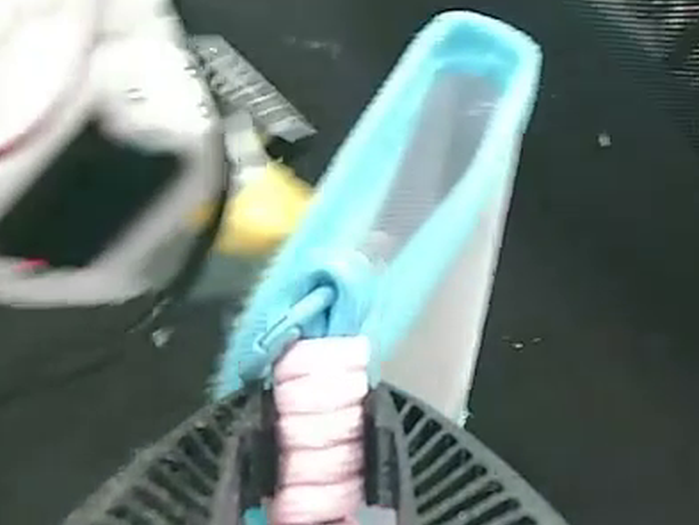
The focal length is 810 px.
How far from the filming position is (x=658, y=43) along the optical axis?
1.748 feet

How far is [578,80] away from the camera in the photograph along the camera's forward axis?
506mm

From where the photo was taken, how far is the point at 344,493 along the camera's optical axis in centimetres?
12.7

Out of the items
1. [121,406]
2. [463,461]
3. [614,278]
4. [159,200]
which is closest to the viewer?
[463,461]

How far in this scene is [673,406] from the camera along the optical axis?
1.331 ft

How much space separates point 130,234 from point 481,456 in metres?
0.08

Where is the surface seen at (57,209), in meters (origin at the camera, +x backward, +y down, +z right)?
(-0.137, -0.009, -0.049)

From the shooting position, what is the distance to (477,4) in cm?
51.5

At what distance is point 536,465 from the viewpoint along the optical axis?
1.216 feet

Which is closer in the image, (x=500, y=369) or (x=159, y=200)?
(x=159, y=200)

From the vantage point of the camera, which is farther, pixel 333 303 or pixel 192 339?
pixel 192 339

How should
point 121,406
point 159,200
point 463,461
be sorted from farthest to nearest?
point 121,406 → point 159,200 → point 463,461

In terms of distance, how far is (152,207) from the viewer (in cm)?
14.7

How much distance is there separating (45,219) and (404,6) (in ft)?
1.31

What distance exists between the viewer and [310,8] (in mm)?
475

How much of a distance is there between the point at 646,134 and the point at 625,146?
2.2 cm

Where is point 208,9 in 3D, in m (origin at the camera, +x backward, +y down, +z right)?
(-0.454, -0.141, -0.078)

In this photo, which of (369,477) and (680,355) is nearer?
(369,477)

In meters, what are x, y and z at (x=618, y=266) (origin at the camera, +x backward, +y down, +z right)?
(-0.442, 0.002, 0.148)

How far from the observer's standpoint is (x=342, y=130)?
437 millimetres

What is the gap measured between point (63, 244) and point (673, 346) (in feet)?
1.19

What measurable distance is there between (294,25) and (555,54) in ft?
0.56

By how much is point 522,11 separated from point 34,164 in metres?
0.45
